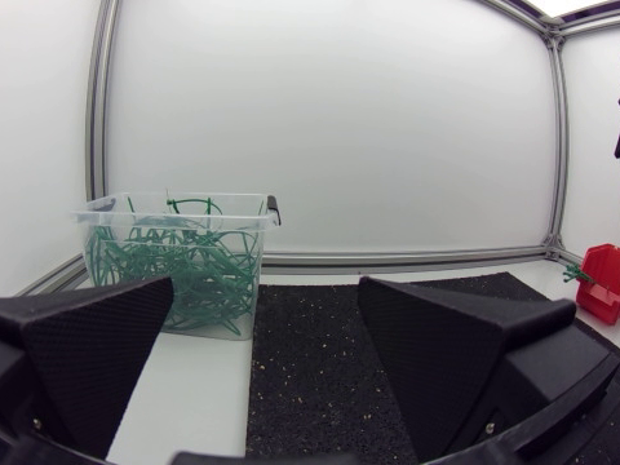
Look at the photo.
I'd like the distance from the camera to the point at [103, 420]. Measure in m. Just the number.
0.058
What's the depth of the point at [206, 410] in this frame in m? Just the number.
0.241
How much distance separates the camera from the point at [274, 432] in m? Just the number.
0.218
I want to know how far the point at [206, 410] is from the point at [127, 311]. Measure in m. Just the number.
0.231
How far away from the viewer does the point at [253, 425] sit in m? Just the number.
0.222
